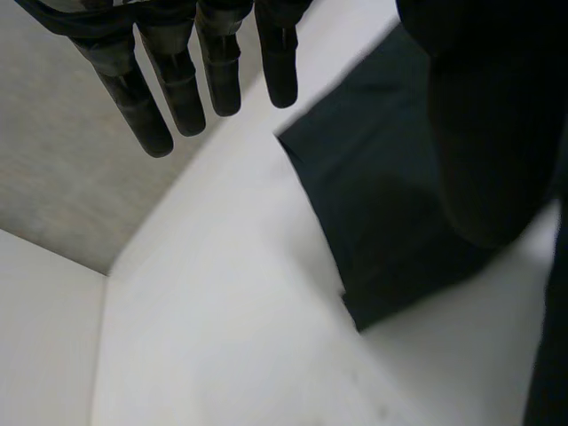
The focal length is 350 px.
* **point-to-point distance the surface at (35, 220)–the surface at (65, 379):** 325 millimeters
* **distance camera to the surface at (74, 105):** 575 millimeters
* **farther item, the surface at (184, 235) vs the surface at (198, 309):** the surface at (184, 235)
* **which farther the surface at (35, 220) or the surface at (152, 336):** the surface at (35, 220)
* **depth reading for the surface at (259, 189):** 436 millimeters
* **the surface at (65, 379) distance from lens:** 428 millimeters
